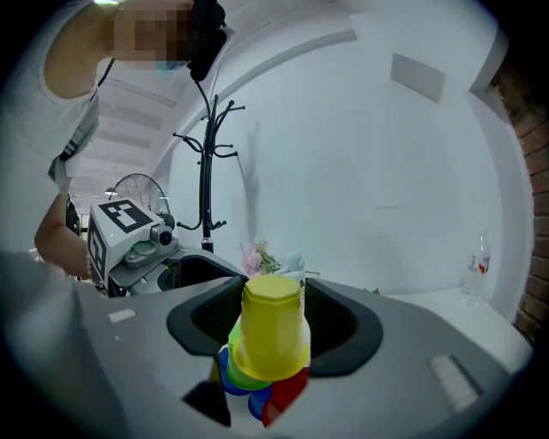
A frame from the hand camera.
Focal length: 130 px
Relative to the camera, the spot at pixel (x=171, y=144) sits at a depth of 144.9 cm.
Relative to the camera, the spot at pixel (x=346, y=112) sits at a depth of 40.5 cm.
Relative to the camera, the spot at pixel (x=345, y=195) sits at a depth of 42.6 cm.
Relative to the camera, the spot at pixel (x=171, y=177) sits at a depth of 143.5 cm.
